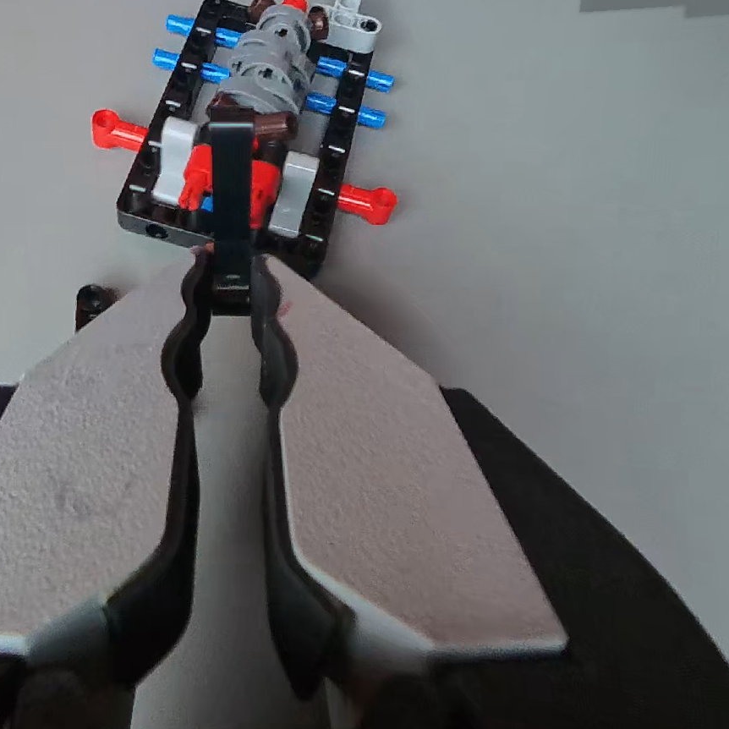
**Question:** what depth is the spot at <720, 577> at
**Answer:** 18.8 centimeters

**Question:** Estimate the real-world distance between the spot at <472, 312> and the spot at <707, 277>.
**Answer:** 7.5 centimeters

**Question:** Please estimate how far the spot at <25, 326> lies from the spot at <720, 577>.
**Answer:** 18.0 centimeters

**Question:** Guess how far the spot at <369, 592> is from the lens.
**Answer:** 7.1 centimeters

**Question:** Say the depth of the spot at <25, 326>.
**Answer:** 15.8 centimeters

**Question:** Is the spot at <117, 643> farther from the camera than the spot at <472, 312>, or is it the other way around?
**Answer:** the spot at <472, 312>

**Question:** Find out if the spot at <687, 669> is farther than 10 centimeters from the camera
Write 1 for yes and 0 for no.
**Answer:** 0

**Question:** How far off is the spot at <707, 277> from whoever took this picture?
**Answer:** 22.3 centimeters

